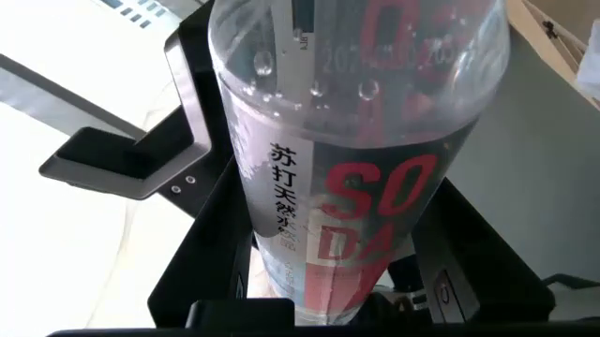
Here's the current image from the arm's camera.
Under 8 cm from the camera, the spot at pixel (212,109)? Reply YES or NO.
NO

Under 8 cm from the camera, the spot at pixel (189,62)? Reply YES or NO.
NO

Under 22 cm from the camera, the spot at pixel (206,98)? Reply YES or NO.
YES

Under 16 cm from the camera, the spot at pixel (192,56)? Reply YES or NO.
YES

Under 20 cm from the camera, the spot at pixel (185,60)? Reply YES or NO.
YES

